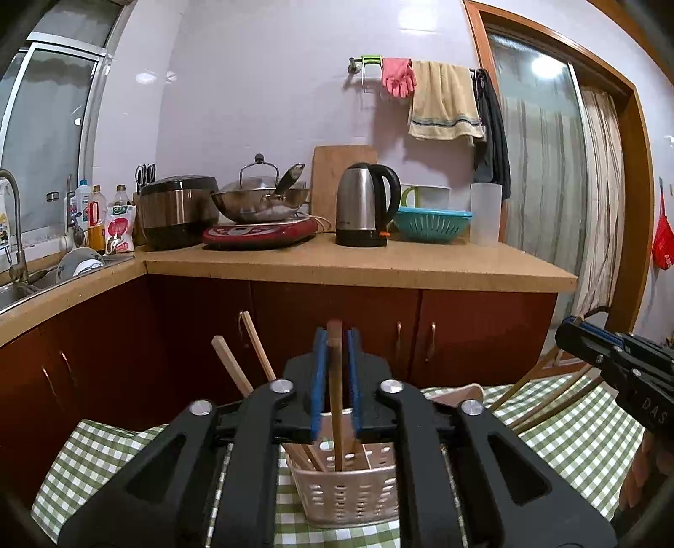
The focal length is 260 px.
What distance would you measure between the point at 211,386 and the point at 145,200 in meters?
0.630

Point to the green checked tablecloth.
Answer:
(110, 447)

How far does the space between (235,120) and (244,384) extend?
123.9cm

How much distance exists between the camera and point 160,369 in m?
0.635

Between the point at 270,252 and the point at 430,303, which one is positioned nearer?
the point at 430,303

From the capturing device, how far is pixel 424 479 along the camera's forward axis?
0.040m

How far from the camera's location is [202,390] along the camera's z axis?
0.692m

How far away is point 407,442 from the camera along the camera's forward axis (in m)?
0.052

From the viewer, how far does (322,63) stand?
0.879 metres

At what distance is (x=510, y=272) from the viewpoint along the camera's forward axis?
460 millimetres

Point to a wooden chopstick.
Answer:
(336, 405)

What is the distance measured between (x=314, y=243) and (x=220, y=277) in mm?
307

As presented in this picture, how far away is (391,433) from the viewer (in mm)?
62

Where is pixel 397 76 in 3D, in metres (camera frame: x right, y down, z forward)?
(0.226, -0.733, 0.750)

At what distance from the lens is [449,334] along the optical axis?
51.7 centimetres

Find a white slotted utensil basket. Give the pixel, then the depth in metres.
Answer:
[351,492], 0.150 metres

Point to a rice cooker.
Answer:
[177, 211]

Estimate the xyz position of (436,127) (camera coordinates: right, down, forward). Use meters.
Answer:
(0.376, -0.551, 0.830)

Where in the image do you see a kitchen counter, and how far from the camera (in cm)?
(379, 266), 50.7 cm

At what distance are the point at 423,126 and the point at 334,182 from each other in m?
0.420

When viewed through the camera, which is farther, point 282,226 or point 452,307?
point 282,226

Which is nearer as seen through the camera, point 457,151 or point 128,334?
point 128,334
